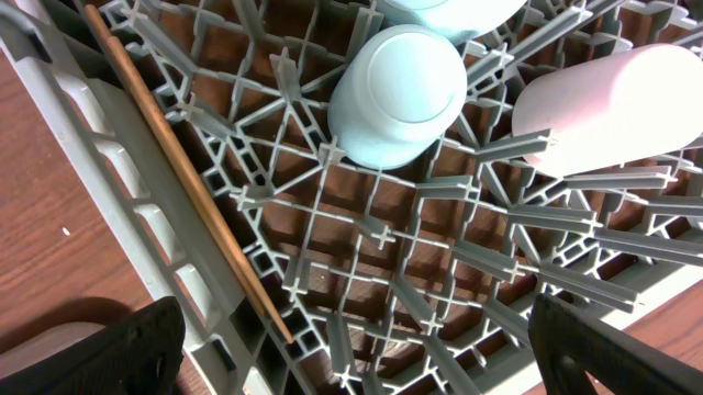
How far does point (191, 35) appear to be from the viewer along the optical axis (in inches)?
10.21

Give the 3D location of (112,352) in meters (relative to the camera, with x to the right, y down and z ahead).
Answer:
(-0.045, 0.030, 0.067)

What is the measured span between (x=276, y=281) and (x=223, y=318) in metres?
0.064

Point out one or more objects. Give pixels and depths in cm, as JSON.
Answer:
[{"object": "upturned light-blue bowl", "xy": [401, 76], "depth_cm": 16.9}, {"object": "chopstick", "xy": [188, 180], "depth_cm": 24.0}, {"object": "white cup", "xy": [615, 104], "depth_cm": 18.5}]

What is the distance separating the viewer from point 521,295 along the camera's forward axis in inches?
11.50

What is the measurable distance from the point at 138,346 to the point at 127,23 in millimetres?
252

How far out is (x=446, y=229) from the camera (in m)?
0.284

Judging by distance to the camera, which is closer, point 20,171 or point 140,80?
point 140,80

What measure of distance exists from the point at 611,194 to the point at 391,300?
19.3 cm

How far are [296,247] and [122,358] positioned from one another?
20.5 cm

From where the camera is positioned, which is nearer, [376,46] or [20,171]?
[376,46]

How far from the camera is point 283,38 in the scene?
9.97 inches

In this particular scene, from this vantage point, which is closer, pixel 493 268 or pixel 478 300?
pixel 493 268

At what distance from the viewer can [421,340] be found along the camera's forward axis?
0.271 metres

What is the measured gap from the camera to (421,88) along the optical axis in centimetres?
16.9

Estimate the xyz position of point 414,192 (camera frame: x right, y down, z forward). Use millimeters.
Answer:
(52, -3, 279)

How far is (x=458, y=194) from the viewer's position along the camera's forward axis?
0.655 ft

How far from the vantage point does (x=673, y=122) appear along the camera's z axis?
0.185 m
